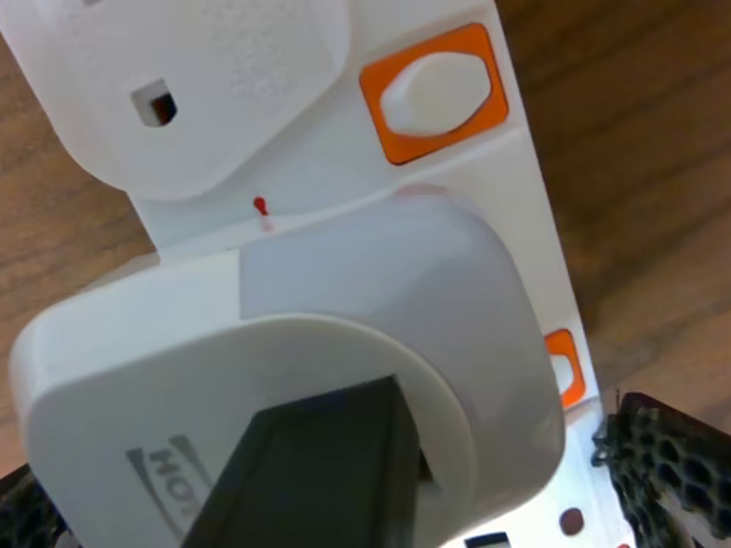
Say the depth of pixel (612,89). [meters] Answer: 0.096 m
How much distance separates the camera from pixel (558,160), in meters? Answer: 0.101 m
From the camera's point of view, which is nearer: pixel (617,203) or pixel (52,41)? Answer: Pixel (52,41)
